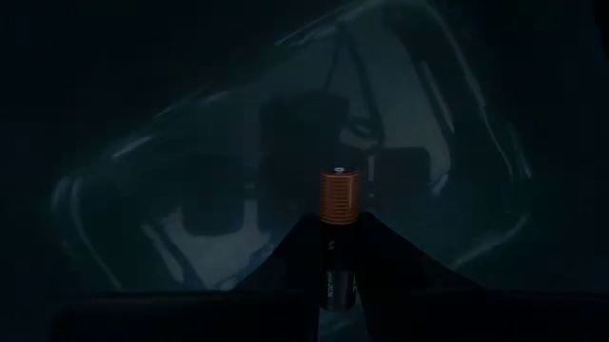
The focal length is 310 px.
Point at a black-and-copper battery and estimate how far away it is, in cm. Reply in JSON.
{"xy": [339, 210], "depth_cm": 9.4}
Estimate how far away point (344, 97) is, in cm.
11.8
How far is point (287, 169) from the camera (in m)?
0.122
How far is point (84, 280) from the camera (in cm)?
12.9
